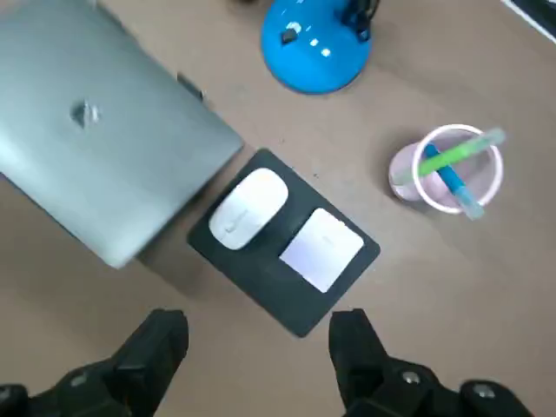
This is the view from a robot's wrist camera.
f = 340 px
1. Any mouse in view?
yes
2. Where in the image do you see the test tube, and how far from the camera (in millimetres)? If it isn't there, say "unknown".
unknown
3. Point to a laptop, then give the depth in millimetres. If it isn't there, say "unknown".
(x=95, y=129), 356 millimeters
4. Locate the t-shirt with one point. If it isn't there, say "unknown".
unknown
5. Find the depth of the blue lamp. If it isn't there, say "unknown".
about 397 millimeters
